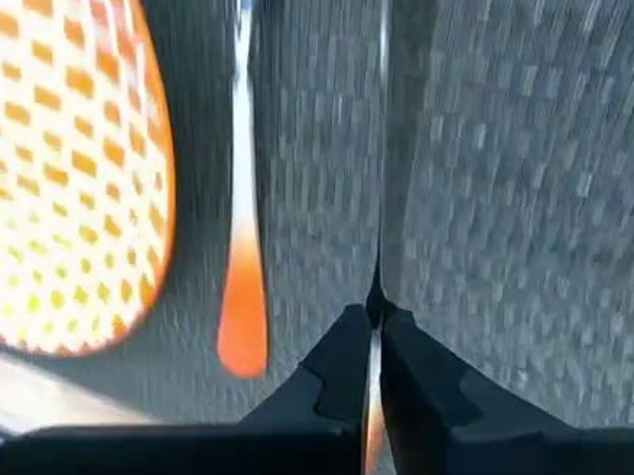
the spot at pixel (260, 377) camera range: 19.1 centimeters
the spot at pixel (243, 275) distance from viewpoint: 16.6 centimeters
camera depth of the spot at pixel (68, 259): 17.1 centimeters
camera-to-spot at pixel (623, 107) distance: 10.3 centimeters
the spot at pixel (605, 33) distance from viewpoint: 9.8 centimeters
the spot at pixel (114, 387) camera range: 24.1 centimeters
